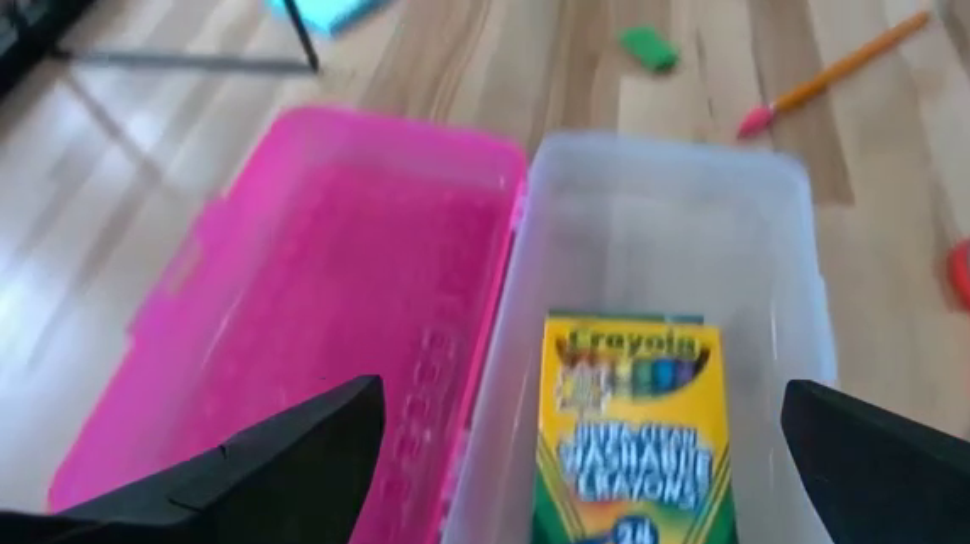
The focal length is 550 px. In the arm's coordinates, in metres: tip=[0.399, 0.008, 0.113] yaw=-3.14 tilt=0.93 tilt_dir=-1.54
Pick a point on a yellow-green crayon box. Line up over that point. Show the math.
Yellow-green crayon box: pixel (631, 455)
Where the gripper would land: (588, 513)
Error right in the picture ≈ 0.016 m
Error up in the picture ≈ 0.019 m
Picture right, in the arm's axes = (cos(yaw), sin(yaw)) = (cos(-3.14), sin(-3.14)) = (-1.000, -0.002)
Picture up, in the arm's axes = (-sin(yaw), cos(yaw)) = (0.002, -1.000)
Move = error right * picture right + error up * picture up = 0.016 * (-1.000, -0.002) + 0.019 * (0.002, -1.000) = (-0.016, -0.019) m
Goal = tip + move = (0.399, 0.008) + (-0.016, -0.019) = (0.383, -0.011) m
Length of the move = sqrt((-0.016)^2 + (-0.019)^2) = 0.025 m
Lined up already (within 0.02 m)? 0.025 >= 0.02, so no
